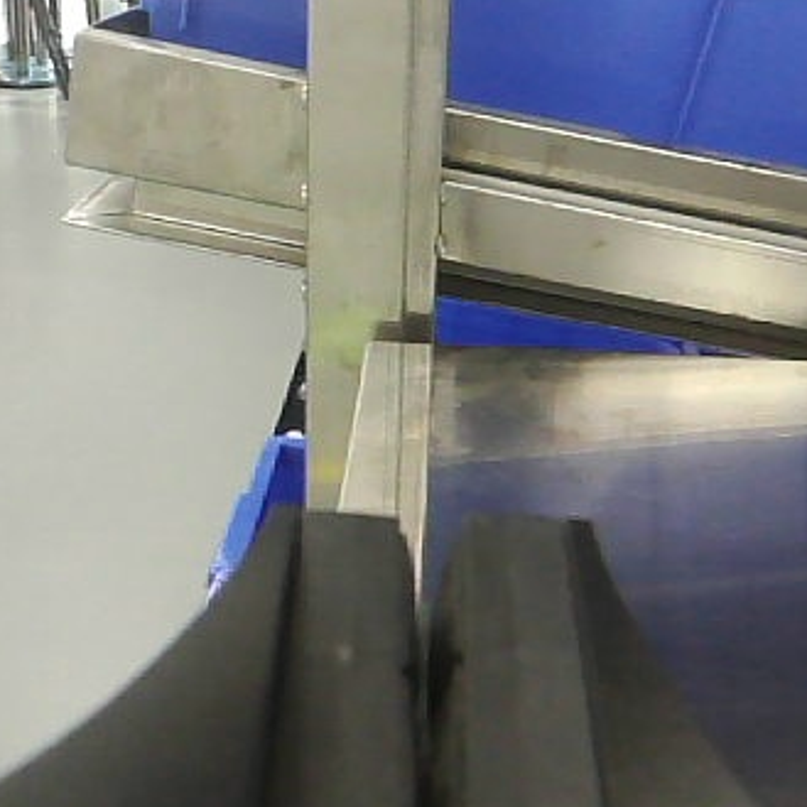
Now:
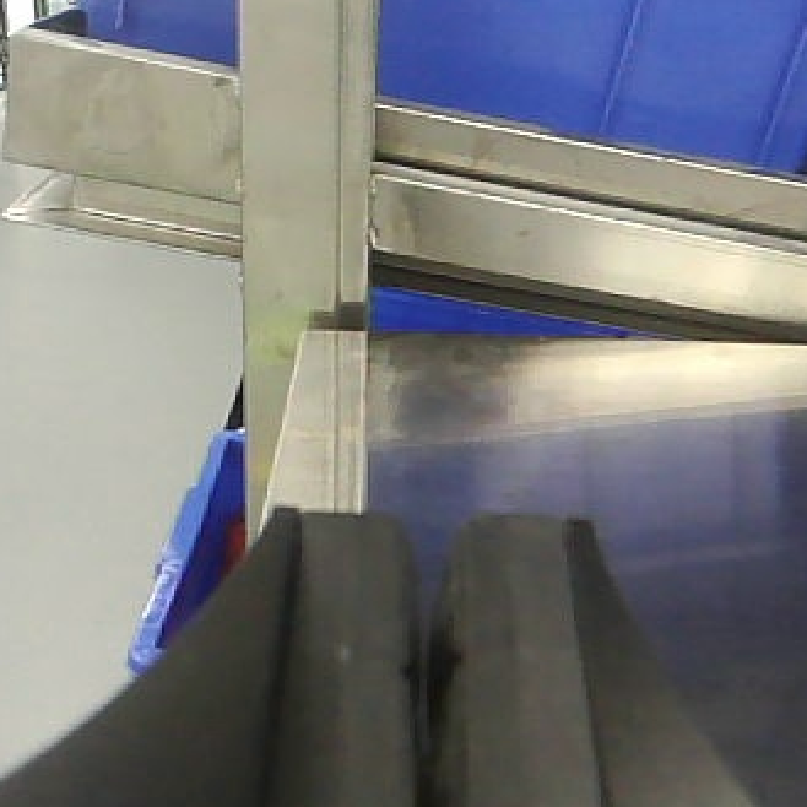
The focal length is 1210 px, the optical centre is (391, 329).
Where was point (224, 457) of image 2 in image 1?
[277, 463]
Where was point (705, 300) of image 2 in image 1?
[787, 316]
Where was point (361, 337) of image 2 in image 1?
[427, 350]
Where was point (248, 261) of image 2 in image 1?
[313, 269]
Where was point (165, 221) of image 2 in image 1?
[227, 227]
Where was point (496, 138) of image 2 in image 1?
[570, 144]
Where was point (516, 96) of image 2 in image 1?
[588, 101]
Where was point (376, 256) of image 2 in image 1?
[444, 265]
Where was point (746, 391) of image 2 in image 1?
out of view
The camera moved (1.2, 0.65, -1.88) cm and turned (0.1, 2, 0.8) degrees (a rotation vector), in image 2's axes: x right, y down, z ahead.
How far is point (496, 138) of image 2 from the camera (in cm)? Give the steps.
Match in image 1: (570, 144)
Lens distortion: small
Without the rotation = (570, 144) rotated by (-0.1, -2, -0.8) degrees = (524, 145)
Disparity in x = 524 - 496 = 28 px
Pixels from centre = 524 - 391 = 133 px
Depth = (focal length · move right - pixels from centre · move ahead) / disparity = (1210 · 1.2 - 133 · (-1.88)) / 28 = (1452 - (-250.04)) / 28 = 1702.04 / 28 = 60.8 cm
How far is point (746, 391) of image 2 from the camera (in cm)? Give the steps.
Match in image 1: out of view, so can't triangulate
Estimated depth ≈ 53.9 cm
